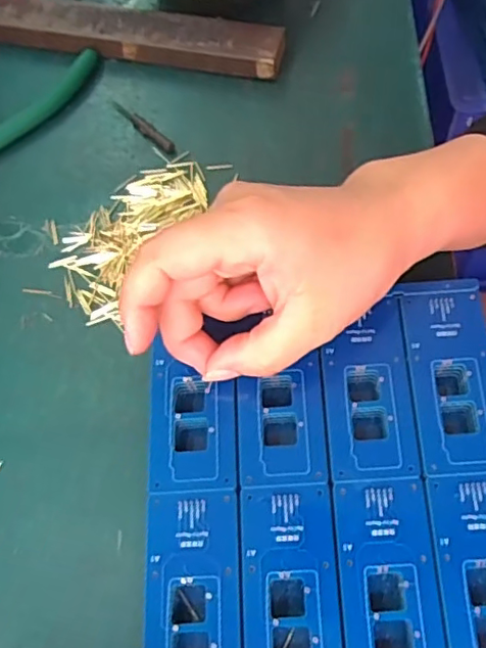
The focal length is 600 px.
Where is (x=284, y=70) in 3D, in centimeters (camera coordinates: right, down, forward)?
(2.7, -15.7, 38.3)

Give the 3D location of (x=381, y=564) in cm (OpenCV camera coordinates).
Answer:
(5.7, 9.9, 23.7)

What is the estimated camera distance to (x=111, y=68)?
40.2cm

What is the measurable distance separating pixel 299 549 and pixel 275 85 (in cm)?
27.6

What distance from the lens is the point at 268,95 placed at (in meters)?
0.38

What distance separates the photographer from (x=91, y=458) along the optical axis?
29.0 centimetres

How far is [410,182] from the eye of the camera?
0.27 metres

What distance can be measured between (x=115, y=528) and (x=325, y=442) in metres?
0.10

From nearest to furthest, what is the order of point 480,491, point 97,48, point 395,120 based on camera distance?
point 480,491, point 395,120, point 97,48

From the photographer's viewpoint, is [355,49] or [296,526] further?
[355,49]

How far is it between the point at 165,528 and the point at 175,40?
291 mm

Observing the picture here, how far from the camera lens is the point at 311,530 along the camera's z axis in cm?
24.6

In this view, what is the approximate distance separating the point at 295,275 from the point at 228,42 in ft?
0.69

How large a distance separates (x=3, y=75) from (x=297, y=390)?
0.29m

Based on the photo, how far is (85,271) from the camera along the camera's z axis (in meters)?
0.34

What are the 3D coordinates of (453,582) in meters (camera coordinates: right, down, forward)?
(0.086, 0.105, 0.232)

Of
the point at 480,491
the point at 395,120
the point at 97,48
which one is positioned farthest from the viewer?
the point at 97,48

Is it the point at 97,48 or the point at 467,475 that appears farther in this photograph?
the point at 97,48

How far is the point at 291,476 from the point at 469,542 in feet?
0.26

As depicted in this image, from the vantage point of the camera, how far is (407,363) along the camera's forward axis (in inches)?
10.82

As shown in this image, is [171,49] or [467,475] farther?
[171,49]

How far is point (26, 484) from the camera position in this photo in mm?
288

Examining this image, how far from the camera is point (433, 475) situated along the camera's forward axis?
0.25 meters
